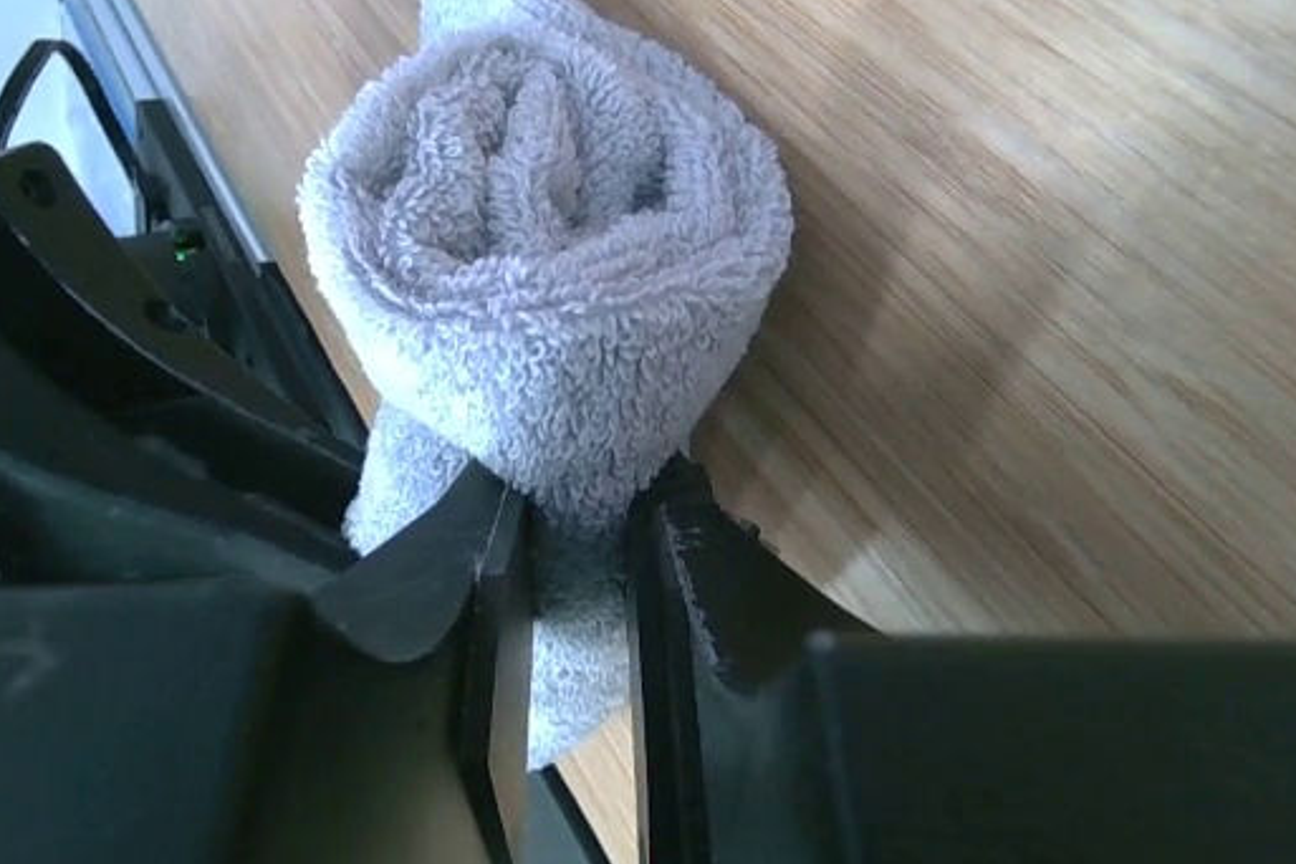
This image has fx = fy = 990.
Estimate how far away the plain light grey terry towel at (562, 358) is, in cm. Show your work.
True size ≈ 5.1 cm
Endpoints: (311, 266), (703, 410)
Apparent size = √((703 - 311)² + (410 - 266)²) = 418 px
Depth = focal length × true size / apparent size = 990 × 5.1 / 418 = 12.1 cm
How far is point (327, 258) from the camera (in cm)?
12.1
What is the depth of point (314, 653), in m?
0.038
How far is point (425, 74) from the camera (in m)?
0.132
